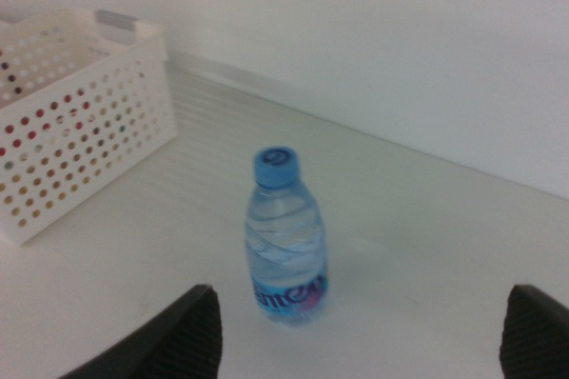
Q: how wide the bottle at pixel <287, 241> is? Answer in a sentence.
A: Width-wise, the bottle at pixel <287, 241> comes in at 61 millimeters.
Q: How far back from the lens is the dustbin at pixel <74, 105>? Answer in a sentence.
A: In camera coordinates, the dustbin at pixel <74, 105> has a depth of 486 millimeters.
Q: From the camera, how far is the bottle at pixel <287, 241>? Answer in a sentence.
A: In this image, the depth of the bottle at pixel <287, 241> is roughly 345 millimeters.
